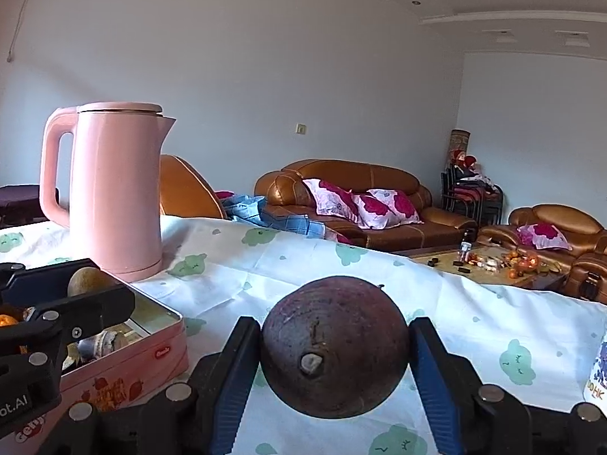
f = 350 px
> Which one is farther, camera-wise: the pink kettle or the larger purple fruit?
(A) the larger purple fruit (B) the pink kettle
B
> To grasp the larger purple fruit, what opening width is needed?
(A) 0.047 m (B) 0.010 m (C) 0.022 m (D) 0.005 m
A
